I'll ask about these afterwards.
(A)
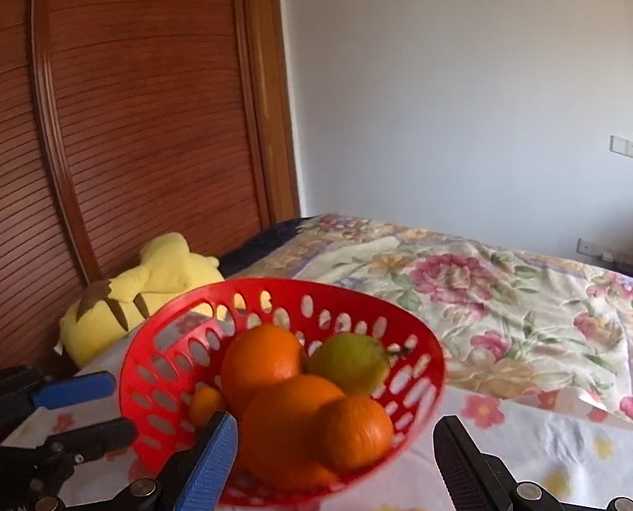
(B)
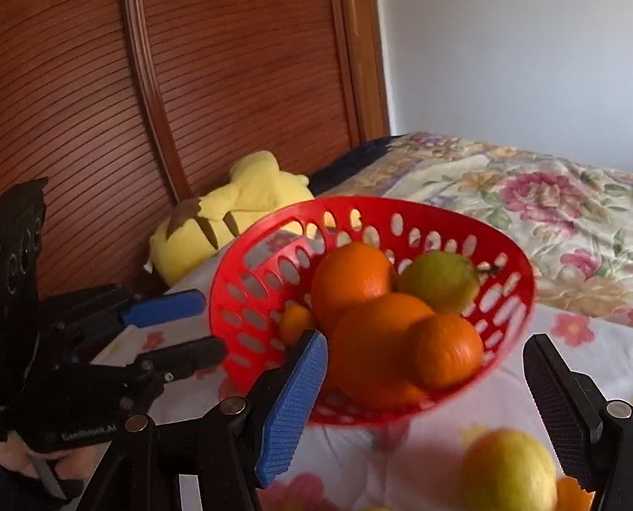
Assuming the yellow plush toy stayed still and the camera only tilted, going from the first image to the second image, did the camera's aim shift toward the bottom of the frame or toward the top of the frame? Toward the bottom of the frame.
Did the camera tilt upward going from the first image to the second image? No.
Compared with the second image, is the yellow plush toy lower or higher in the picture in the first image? Lower.
